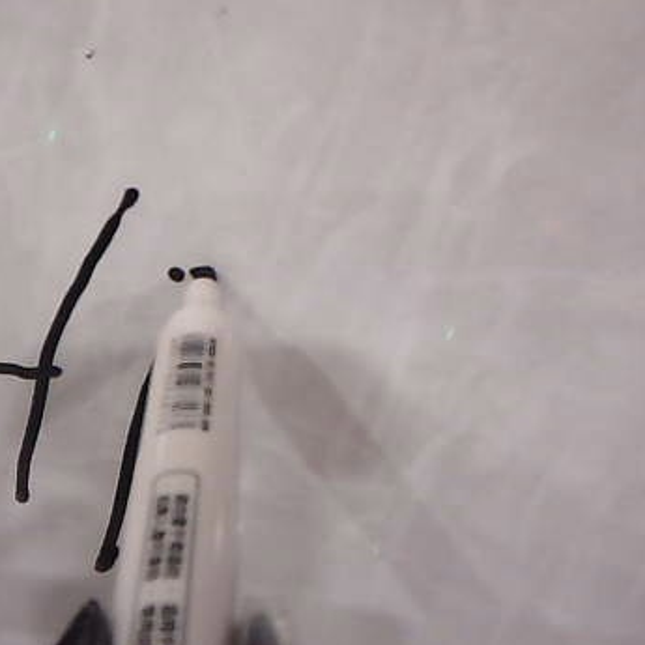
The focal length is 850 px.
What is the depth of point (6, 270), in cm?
18.0
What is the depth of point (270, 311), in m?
0.175
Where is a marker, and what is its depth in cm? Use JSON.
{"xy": [176, 576], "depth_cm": 10.0}
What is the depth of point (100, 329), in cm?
18.2
